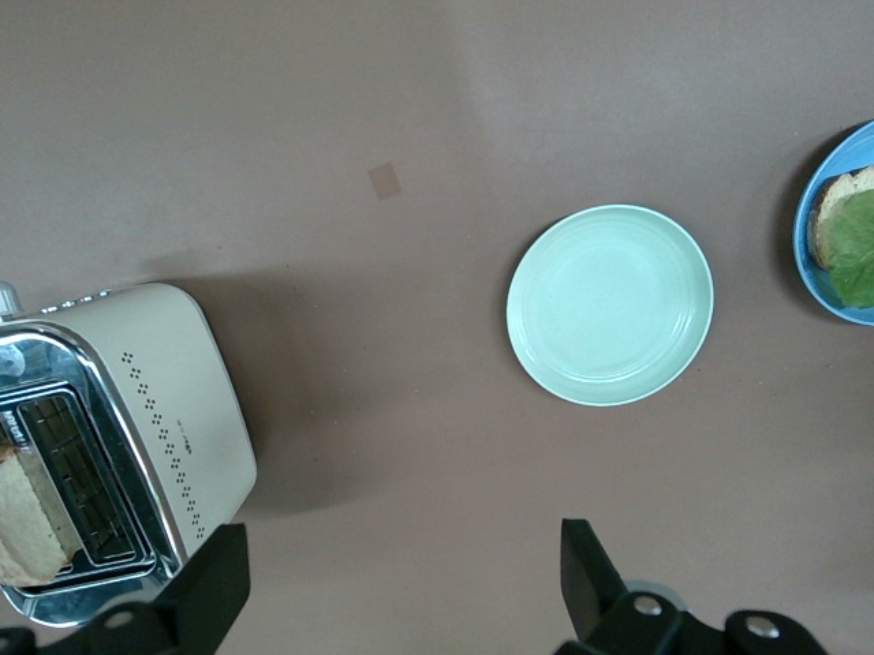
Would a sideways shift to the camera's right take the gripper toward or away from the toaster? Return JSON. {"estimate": "away from"}
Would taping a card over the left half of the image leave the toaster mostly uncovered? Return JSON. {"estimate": "no"}
